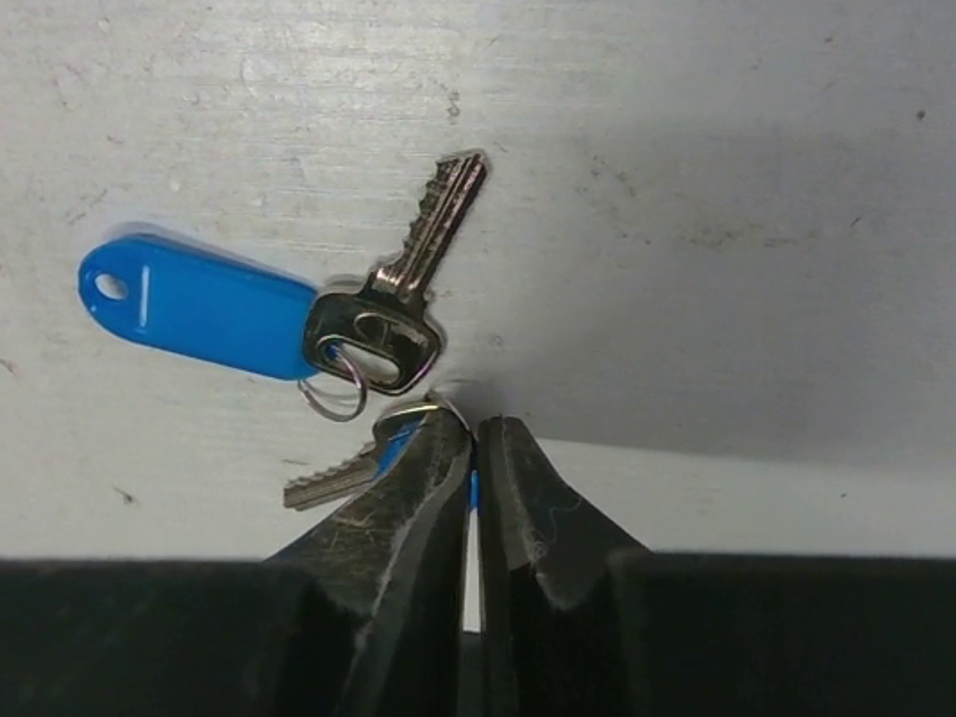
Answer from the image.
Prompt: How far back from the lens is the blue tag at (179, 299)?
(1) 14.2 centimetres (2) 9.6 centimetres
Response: 1

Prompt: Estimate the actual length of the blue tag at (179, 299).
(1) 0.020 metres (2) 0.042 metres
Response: 2

